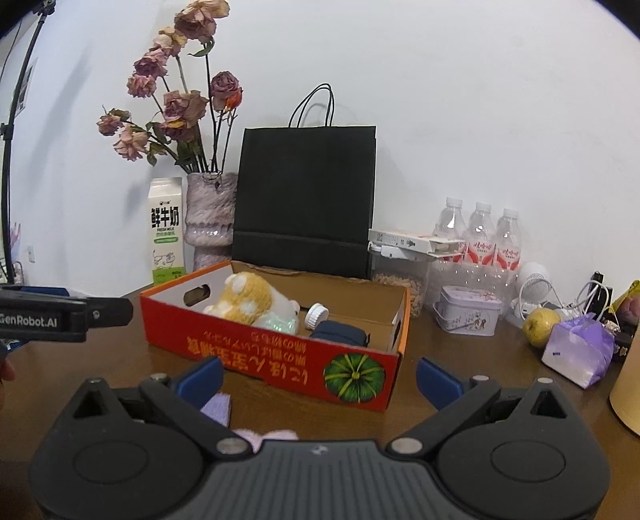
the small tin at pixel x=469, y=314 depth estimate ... 44.8 cm.
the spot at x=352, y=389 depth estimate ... 27.3 cm.
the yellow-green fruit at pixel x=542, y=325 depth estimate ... 38.2 cm.
